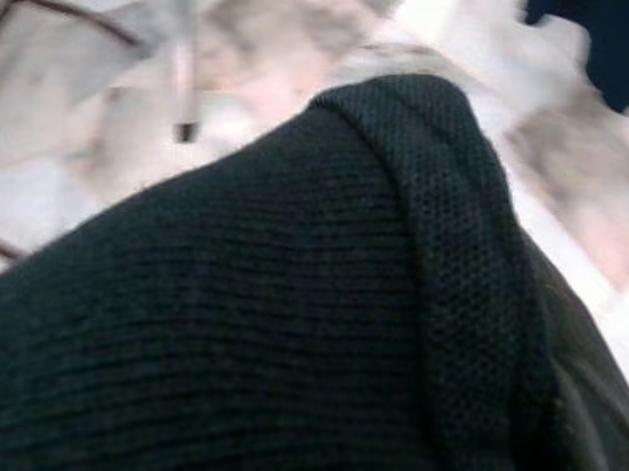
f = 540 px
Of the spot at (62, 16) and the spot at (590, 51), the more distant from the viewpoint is the spot at (62, 16).
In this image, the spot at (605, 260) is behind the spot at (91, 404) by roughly 69.0 centimetres.
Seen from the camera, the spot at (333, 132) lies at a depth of 7.1 centimetres.
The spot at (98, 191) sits 87.1 centimetres from the camera.
